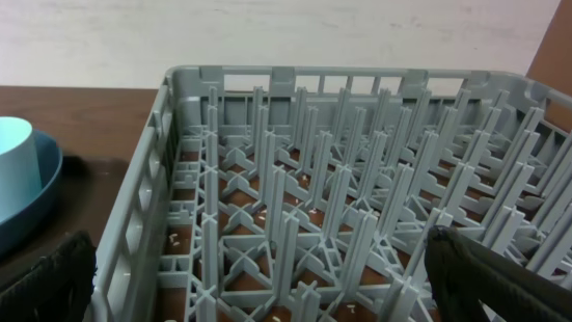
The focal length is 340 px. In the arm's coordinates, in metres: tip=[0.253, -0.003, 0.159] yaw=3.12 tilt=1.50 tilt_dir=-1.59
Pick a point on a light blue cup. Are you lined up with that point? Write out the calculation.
Light blue cup: at (0, 166)
Spot straight below the gripper: below the image
Gap right in the image ≈ -0.201 m
Gap up in the image ≈ 0.155 m
Image right, in the arm's axes = (cos(yaw), sin(yaw)) = (cos(3.12), sin(3.12)) = (-1.000, 0.022)
Image up, in the arm's axes = (-sin(yaw), cos(yaw)) = (-0.022, -1.000)
Move = gap right * image right + gap up * image up = -0.201 * (-1.000, 0.022) + 0.155 * (-0.022, -1.000) = (0.198, -0.159) m
New position = tip + move = (0.253, -0.003) + (0.198, -0.159) = (0.451, -0.162) m
Distance to move = sqrt(0.198^2 + (-0.159)^2) = 0.254 m
Lined up (within 0.02 m)? 0.254 >= 0.02, so no
